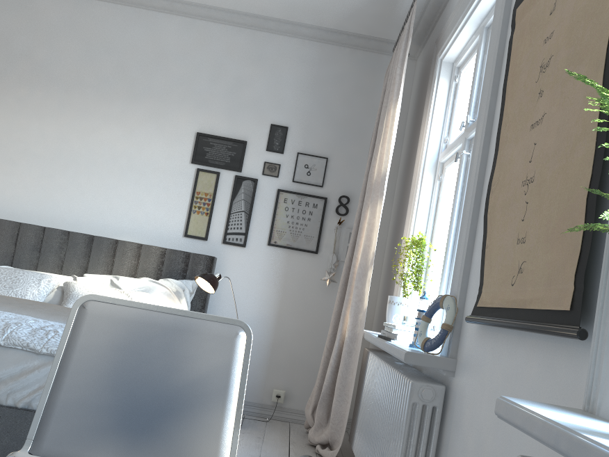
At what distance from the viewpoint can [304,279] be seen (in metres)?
4.42

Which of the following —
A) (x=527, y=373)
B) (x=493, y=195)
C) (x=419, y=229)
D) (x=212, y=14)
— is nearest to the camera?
(x=527, y=373)

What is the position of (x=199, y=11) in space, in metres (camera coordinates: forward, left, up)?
(4.54, 0.75, 1.57)

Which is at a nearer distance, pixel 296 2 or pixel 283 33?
pixel 296 2

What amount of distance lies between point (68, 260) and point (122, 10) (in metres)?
1.87

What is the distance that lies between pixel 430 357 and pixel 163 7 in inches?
138

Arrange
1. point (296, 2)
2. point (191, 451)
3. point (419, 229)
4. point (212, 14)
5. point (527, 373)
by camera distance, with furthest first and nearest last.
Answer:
point (212, 14) → point (296, 2) → point (419, 229) → point (527, 373) → point (191, 451)

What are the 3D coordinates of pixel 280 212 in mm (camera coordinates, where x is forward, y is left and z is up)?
(4464, 172, 114)

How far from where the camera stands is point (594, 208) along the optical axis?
1.25 m

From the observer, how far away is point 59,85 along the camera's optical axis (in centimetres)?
454

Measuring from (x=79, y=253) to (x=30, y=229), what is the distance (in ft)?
1.21

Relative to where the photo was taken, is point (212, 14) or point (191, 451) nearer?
point (191, 451)

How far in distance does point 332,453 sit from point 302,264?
4.86ft

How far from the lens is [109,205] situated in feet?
14.6

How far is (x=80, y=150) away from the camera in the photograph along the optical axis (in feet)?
14.7

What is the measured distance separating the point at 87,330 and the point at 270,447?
7.66 ft

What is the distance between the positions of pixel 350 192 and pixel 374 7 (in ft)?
4.13

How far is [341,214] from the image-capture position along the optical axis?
14.6 feet

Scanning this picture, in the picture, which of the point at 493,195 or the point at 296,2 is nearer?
the point at 493,195

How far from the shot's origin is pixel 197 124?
14.9ft

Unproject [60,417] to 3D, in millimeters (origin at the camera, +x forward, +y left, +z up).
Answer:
(1338, 531, -411)

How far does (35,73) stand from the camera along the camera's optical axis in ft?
14.9

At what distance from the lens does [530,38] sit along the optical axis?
73.0 inches
